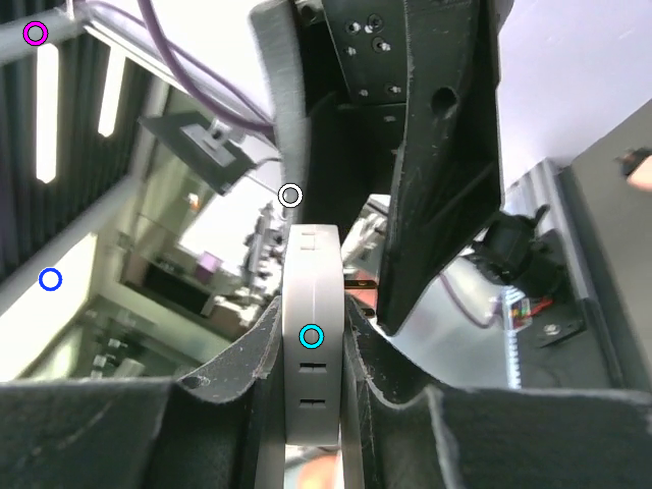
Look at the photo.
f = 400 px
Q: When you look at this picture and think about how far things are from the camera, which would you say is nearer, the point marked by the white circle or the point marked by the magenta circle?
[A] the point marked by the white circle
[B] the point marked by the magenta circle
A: A
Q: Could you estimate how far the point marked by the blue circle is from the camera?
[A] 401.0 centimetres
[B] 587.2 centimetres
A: A
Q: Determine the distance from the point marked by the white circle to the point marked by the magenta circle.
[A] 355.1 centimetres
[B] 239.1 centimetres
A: A
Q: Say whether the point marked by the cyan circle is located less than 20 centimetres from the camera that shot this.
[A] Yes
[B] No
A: A
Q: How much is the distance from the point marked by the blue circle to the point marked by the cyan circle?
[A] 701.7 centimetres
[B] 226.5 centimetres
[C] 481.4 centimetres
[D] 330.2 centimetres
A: C
